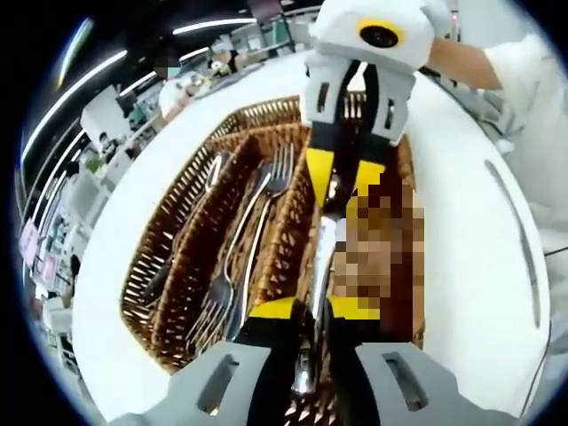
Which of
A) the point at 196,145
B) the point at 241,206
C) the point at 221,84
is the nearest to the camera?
the point at 241,206

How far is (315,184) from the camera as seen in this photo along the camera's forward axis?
0.487ft

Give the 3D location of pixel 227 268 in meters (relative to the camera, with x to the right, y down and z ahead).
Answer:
(-0.069, 0.045, 0.158)

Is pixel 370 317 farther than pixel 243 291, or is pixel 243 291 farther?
pixel 243 291

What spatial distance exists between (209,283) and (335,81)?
202 mm

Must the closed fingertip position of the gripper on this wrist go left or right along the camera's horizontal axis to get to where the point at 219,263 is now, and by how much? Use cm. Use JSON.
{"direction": "left", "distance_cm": 7.7}

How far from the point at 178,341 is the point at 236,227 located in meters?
0.127

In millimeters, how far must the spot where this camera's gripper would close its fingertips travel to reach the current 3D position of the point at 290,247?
33

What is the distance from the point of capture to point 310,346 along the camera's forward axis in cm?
10.9

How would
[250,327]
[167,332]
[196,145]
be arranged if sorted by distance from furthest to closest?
[196,145] → [167,332] → [250,327]

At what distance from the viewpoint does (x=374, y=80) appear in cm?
10.9

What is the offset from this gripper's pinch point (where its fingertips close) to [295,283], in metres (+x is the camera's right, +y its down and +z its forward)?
(-0.003, -0.002, 0.012)

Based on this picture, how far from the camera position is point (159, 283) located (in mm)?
153

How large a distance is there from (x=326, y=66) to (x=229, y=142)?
0.165 m

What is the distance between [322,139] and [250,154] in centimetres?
11.7

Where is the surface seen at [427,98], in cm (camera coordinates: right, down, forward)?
(27.0, -26.3, 27.7)

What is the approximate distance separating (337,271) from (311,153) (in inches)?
3.55

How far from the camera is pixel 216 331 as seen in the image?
124 mm

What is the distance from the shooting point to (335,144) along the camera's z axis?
130 millimetres

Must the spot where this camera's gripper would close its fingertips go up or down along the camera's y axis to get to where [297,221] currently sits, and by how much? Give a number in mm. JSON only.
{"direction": "up", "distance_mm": 49}

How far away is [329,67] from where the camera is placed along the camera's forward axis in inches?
4.17

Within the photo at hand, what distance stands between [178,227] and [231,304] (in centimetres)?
13.5

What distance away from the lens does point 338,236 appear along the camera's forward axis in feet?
0.486

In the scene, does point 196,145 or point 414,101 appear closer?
point 414,101

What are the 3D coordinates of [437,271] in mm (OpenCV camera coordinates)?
(109, 42, 119)

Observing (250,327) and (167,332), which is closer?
(250,327)

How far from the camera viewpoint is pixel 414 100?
0.898ft
